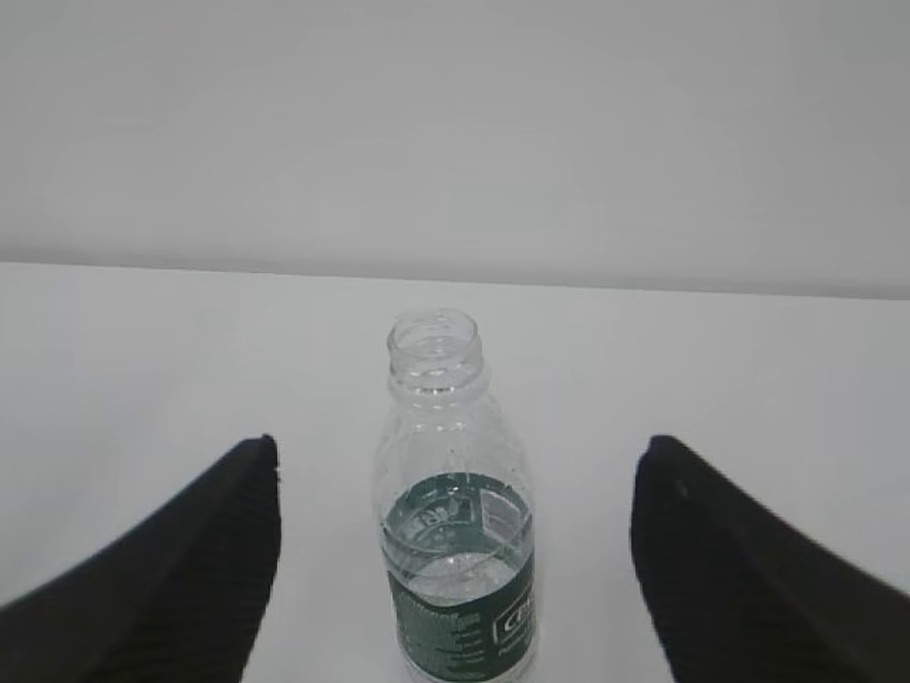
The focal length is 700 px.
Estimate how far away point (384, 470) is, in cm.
24.5
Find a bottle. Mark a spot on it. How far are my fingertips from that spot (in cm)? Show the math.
Where the fingertips would meet: pixel (451, 462), depth ~ 12.1 cm
Bottle: pixel (455, 498), depth ~ 23.6 cm
Forward = object depth - fingertip depth = 23.6 - 12.1 = 11.5 cm
Right of the fingertips ~ 0.0 cm
Down from the fingertips ~ 3.6 cm
Distance = sqrt(forward**2 + right**2 + down**2) = sqrt(11.5**2 + 0.0**2 + 3.6**2) = 12.1 cm
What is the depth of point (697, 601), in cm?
9.1
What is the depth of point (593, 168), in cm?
49.2
